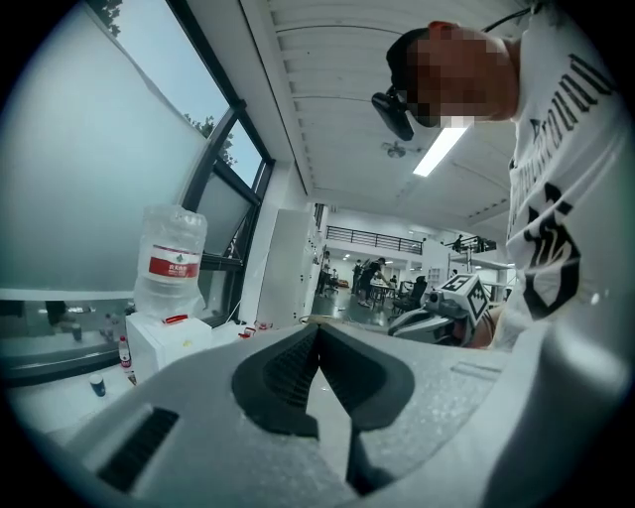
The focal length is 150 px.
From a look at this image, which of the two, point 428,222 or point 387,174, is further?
point 428,222

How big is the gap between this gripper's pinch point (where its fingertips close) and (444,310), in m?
0.24

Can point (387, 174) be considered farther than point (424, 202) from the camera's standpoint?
No

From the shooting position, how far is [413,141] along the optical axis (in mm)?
1409

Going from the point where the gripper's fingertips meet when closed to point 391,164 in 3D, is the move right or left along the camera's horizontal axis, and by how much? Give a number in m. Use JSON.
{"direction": "right", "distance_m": 1.113}

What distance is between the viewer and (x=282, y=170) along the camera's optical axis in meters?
1.95

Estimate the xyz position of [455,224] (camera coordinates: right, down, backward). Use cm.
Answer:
(330.9, -64.6, -280.2)

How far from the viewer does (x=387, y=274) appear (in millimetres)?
4433

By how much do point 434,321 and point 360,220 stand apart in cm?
484.3

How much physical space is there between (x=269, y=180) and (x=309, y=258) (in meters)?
1.23

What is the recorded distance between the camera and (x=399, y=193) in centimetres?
263.7

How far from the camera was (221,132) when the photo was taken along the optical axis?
3.000 feet

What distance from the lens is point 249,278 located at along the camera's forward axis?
1702 millimetres

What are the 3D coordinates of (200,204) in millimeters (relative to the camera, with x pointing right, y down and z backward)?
(-986, -399, -1059)

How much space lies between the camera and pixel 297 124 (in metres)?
1.54

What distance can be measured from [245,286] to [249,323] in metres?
0.46

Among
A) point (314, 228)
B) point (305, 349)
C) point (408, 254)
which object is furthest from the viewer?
point (408, 254)

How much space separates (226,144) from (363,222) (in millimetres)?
4292

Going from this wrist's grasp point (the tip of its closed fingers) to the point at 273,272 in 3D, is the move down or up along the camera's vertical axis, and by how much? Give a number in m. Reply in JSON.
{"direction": "down", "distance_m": 0.188}

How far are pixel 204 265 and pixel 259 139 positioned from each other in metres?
1.60

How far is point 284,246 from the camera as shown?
174.2 centimetres

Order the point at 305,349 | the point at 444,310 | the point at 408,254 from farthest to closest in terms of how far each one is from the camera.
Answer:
the point at 408,254, the point at 444,310, the point at 305,349

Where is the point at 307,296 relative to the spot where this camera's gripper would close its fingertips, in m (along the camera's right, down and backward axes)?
(-0.167, 0.652, -2.208)

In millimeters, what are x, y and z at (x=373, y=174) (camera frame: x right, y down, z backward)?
(950, -1310, -2278)

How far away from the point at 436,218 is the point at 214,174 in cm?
404.2

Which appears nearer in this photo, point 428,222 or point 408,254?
point 428,222

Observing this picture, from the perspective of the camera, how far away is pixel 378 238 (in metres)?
4.57
